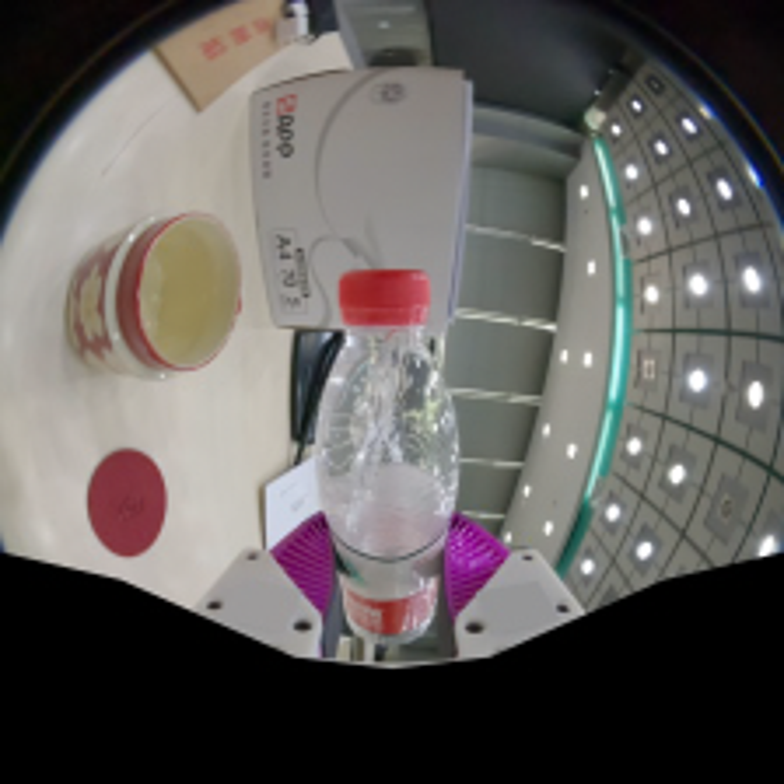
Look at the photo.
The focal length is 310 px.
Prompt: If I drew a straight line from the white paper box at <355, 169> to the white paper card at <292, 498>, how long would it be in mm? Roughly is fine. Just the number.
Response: 460

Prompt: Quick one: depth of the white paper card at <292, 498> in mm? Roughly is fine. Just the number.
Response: 453

